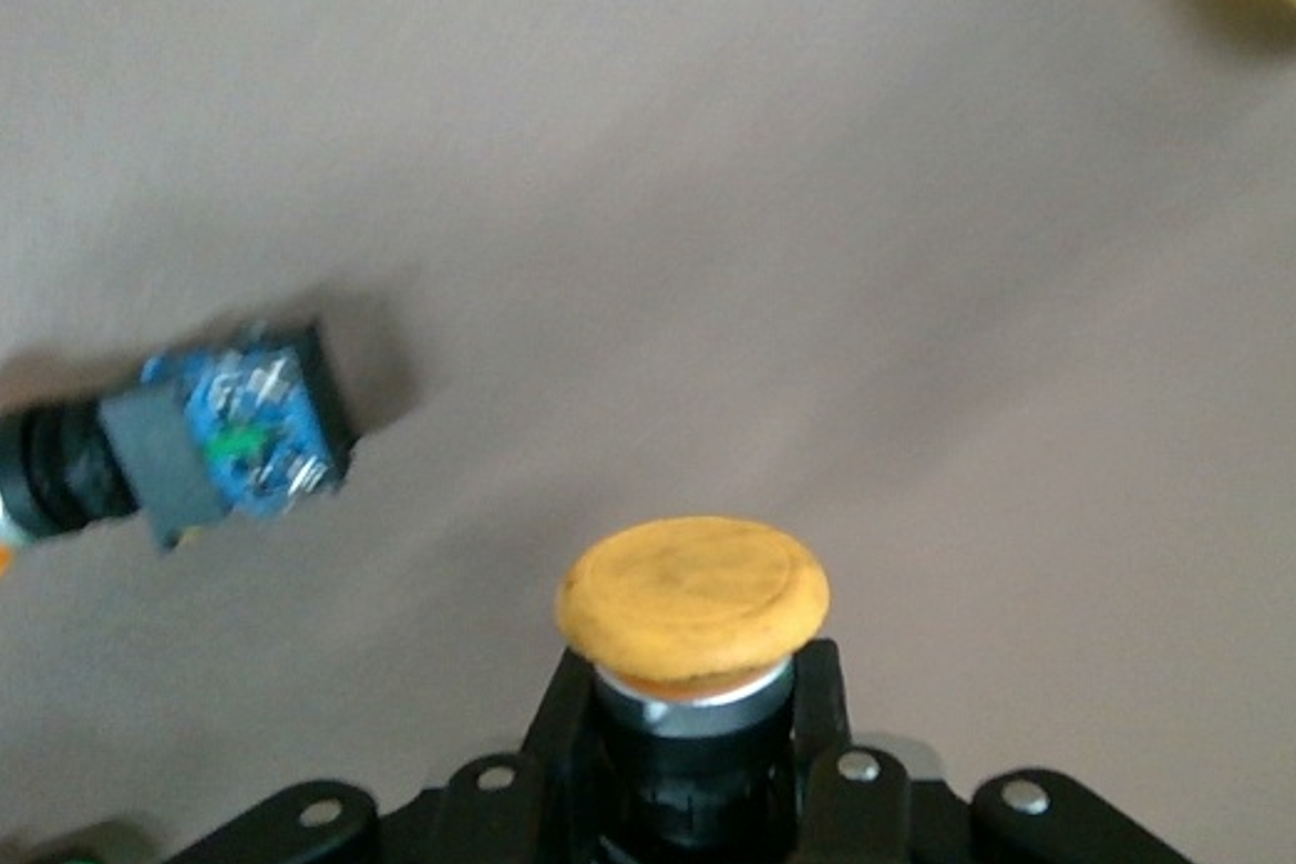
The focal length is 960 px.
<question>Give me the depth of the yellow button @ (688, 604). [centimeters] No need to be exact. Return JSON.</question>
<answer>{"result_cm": 13}</answer>
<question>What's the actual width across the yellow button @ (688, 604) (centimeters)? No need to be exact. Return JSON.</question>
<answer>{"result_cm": 4}</answer>
